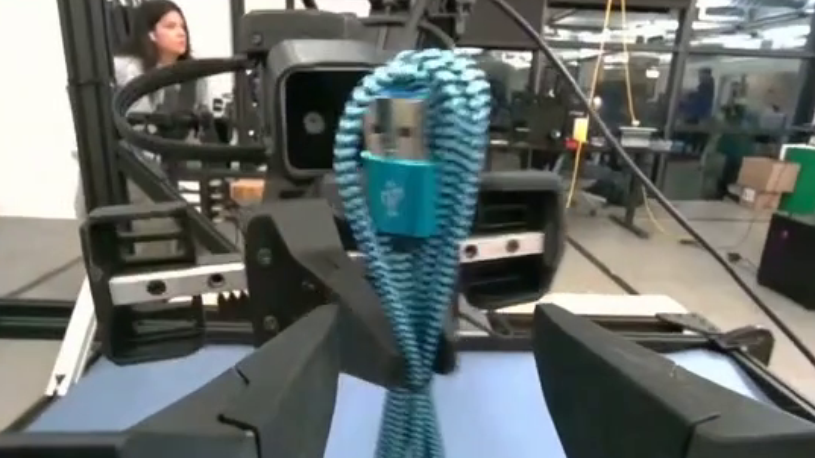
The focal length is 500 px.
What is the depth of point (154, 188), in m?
0.54
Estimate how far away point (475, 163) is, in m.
0.10
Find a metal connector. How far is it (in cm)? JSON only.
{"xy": [396, 112], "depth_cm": 9.5}
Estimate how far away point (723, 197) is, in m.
4.41
